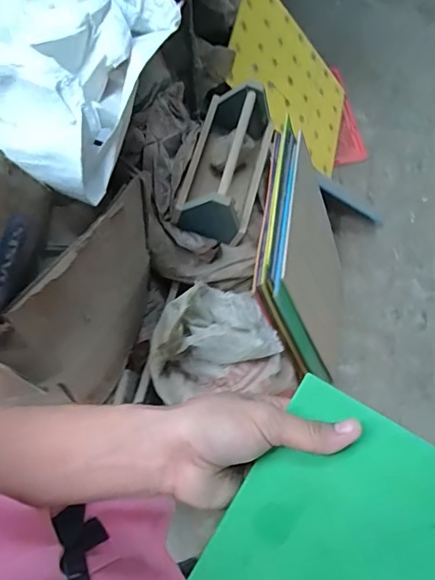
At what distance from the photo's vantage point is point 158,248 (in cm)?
100.2

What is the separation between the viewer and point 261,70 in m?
1.44

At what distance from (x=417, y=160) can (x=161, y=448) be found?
5.929 ft

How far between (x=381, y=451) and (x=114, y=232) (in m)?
0.64

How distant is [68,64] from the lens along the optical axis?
2.190 ft

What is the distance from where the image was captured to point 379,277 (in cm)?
156.0

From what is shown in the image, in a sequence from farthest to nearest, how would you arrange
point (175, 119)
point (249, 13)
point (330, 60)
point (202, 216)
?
point (330, 60), point (249, 13), point (175, 119), point (202, 216)

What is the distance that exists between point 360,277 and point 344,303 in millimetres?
121

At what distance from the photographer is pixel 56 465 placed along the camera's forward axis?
0.928ft

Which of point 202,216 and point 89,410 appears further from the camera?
point 202,216

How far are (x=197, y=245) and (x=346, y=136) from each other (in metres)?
1.08

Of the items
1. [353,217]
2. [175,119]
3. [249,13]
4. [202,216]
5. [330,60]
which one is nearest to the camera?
[202,216]

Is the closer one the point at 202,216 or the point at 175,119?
the point at 202,216

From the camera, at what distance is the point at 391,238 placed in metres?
1.63

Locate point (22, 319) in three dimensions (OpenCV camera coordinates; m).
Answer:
(-0.290, 0.044, 0.682)

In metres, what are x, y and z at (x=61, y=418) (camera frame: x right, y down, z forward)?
(-0.101, 0.083, 0.296)

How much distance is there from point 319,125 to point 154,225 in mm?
934

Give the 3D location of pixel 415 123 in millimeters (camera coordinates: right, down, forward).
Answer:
(791, -663, 1829)

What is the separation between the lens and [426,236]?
5.352 feet

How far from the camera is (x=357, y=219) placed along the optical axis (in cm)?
165.9

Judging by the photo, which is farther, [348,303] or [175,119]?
[348,303]

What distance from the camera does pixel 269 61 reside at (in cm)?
149.4

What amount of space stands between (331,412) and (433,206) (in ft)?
5.33
